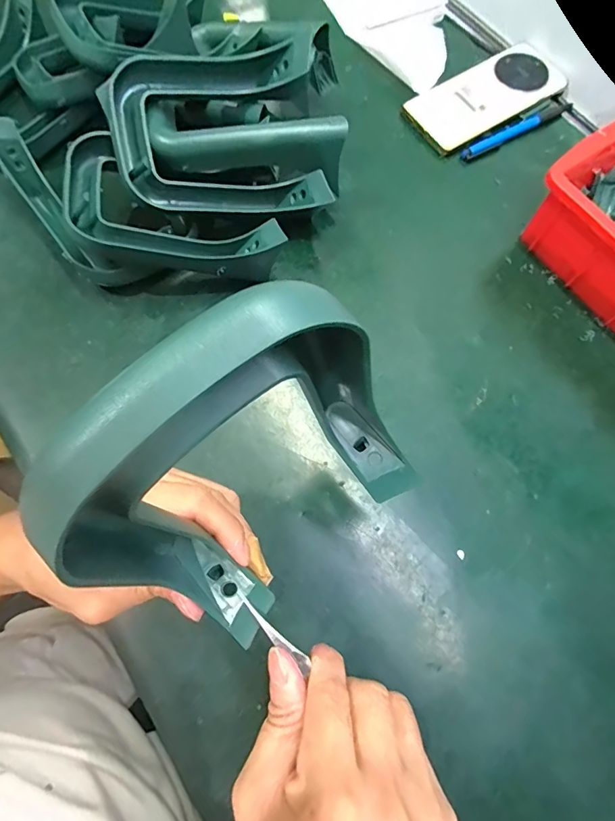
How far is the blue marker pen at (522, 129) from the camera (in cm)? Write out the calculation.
Edges: (460, 158), (569, 103)
Physical size across the line of sight ≈ 12.3 cm
Apparent size = sqrt((569 - 460)^2 + (158 - 103)^2) = 122 px
Focal length ≈ 440 px
Depth = focal length * physical size / apparent size = 440 * 12.3 / 122 = 44.4 cm
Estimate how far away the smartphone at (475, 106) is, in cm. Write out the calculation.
Edges: (419, 131), (548, 60)
Physical size across the line of sight ≈ 15.2 cm
Apparent size = sqrt((548 - 419)^2 + (131 - 60)^2) = 147 px
Depth = focal length * physical size / apparent size = 440 * 15.2 / 147 = 45.5 cm
